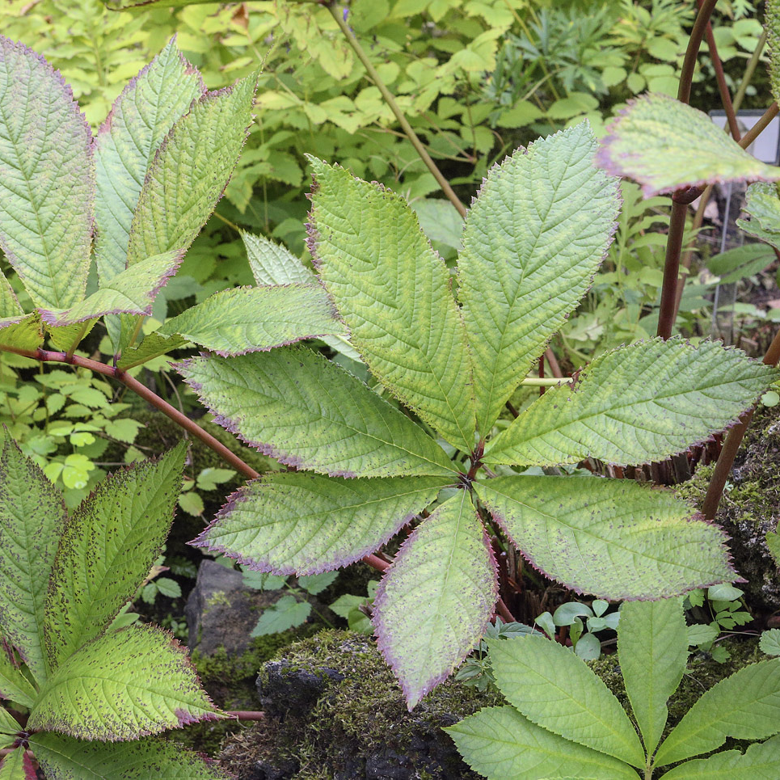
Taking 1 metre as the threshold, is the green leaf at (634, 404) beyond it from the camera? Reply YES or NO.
NO.
